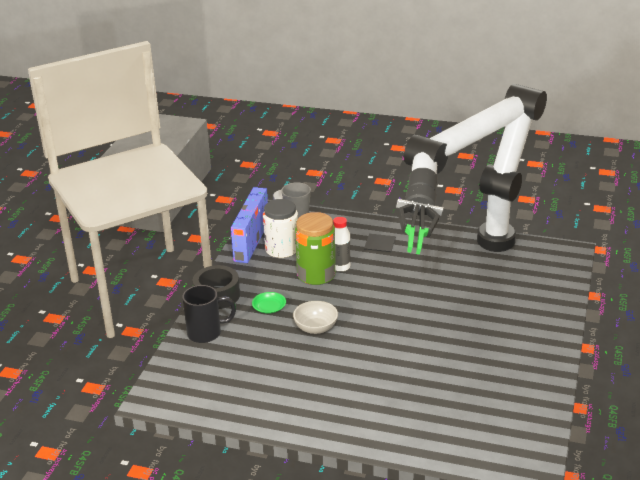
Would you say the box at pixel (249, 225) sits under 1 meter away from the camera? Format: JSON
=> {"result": false}
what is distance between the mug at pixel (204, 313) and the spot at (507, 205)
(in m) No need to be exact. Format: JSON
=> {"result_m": 0.8}
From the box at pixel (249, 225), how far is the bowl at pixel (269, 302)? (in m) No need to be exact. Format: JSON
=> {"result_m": 0.2}
